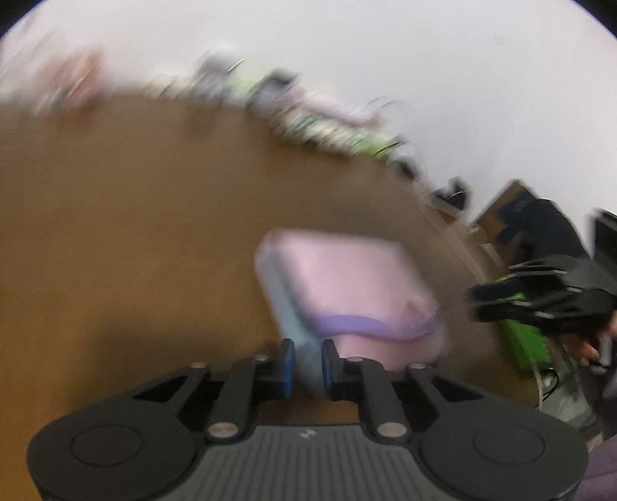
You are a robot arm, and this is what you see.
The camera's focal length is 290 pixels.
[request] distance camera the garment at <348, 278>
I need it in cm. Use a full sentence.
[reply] The camera is separated from the garment at <348, 278> by 21.0 centimeters.
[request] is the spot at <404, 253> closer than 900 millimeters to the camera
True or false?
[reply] true
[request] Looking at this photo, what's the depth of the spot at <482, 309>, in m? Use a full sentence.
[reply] The z-distance from the camera to the spot at <482, 309> is 0.230 meters.
